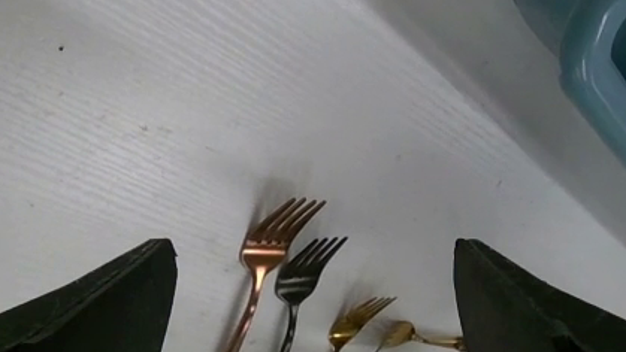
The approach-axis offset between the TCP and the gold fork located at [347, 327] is 9 centimeters.
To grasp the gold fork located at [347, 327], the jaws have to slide right.
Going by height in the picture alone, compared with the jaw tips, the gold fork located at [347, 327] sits lower.
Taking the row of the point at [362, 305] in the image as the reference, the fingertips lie above it.
